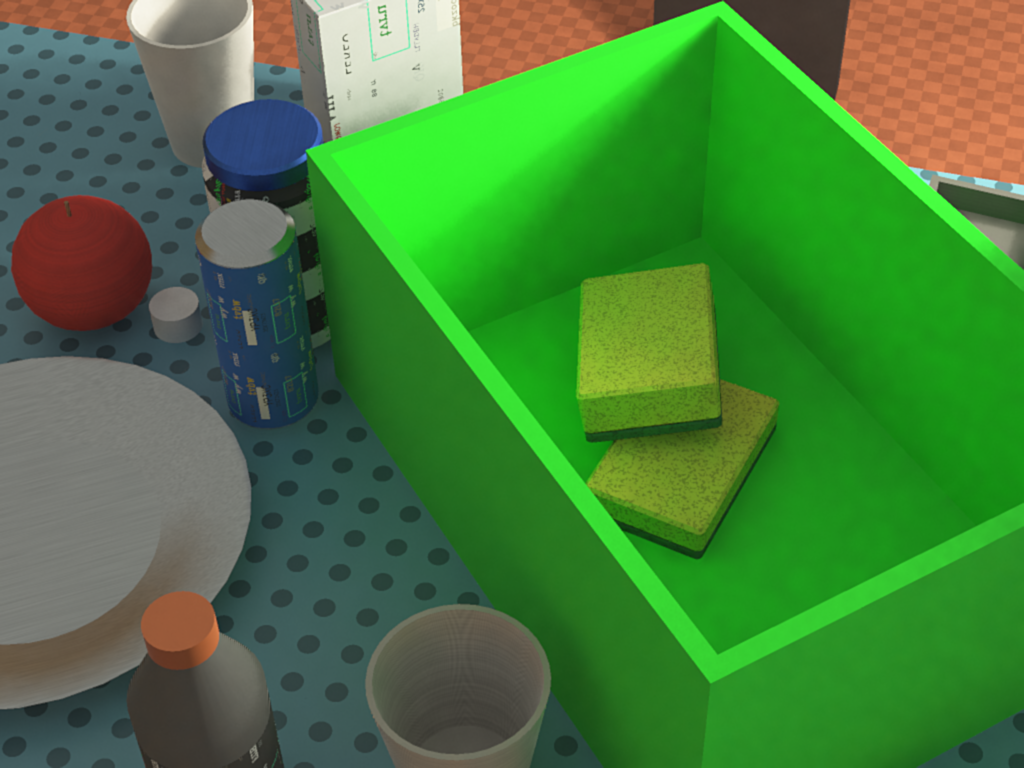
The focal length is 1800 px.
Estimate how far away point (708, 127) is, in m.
1.066
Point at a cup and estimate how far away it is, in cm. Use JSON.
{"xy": [196, 69], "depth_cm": 112.1}
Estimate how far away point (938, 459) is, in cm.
97.6
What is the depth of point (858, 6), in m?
2.714
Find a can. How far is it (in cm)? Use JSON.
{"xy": [258, 312], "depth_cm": 95.7}
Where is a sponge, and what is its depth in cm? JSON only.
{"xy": [648, 354], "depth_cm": 97.6}
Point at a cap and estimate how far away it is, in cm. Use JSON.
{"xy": [176, 314], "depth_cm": 106.9}
